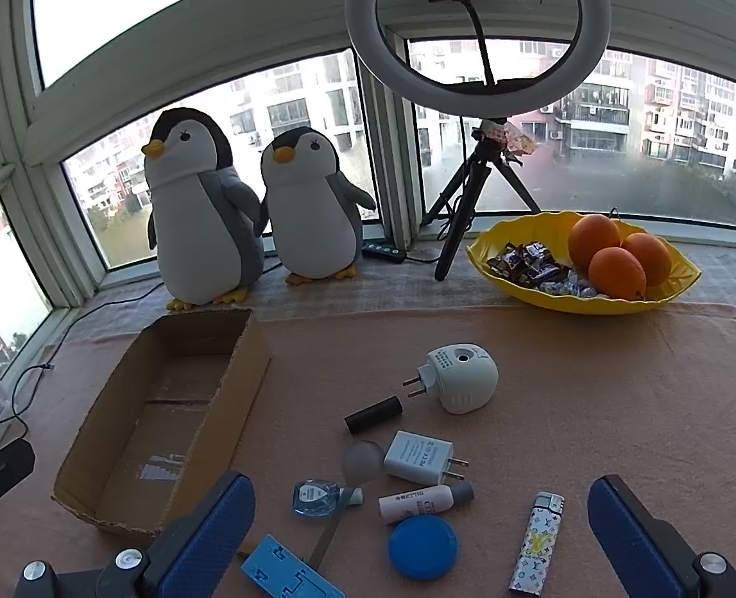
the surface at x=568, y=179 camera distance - 554 millimetres.
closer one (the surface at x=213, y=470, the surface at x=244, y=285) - The surface at x=213, y=470.
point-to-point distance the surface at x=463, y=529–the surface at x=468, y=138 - 506 millimetres.
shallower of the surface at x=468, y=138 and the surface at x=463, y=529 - The surface at x=463, y=529.
